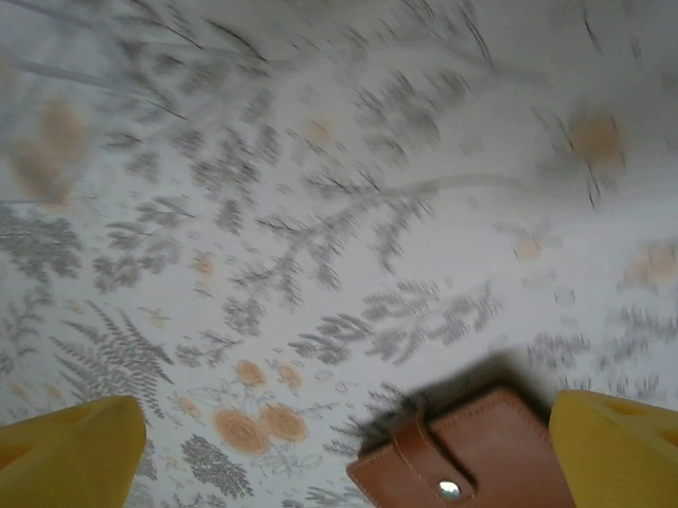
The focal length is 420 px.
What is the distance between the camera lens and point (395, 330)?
185mm

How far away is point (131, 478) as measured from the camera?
9.0cm

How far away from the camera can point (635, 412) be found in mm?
76

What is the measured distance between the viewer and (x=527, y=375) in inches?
6.70

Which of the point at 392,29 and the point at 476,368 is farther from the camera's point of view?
the point at 476,368

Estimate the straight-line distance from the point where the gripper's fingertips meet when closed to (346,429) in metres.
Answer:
0.15

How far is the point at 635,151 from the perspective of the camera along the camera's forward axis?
122 mm

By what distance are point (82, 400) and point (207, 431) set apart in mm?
130

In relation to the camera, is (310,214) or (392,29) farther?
(310,214)

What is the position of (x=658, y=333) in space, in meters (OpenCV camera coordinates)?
(0.111, 0.028, 0.143)

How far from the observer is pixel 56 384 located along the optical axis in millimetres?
338

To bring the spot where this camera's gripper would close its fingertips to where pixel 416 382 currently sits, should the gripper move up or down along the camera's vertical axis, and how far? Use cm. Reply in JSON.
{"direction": "down", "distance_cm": 2.5}

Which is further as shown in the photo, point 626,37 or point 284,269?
point 284,269

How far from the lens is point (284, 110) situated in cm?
15.8

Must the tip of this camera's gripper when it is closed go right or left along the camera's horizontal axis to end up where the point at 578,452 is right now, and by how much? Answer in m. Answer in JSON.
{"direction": "right", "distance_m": 0.047}

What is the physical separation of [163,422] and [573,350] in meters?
0.28

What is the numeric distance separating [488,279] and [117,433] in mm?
129

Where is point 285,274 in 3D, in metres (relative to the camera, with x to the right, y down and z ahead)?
(-0.026, 0.010, 0.194)

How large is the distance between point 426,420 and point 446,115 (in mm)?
130

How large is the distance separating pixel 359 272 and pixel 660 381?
12.0 cm

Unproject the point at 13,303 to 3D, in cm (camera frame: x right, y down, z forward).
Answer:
(-24.5, 3.7, 30.4)

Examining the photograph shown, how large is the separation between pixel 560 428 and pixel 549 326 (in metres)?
0.07

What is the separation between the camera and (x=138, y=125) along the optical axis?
0.614 feet

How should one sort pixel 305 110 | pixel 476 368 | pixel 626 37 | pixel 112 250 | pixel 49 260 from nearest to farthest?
pixel 626 37 → pixel 305 110 → pixel 476 368 → pixel 112 250 → pixel 49 260

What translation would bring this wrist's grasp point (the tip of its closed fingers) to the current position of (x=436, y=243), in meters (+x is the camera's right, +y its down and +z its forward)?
(0.035, -0.039, 0.066)

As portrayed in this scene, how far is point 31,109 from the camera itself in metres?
0.21

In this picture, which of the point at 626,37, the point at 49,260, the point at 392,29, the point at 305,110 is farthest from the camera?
the point at 49,260
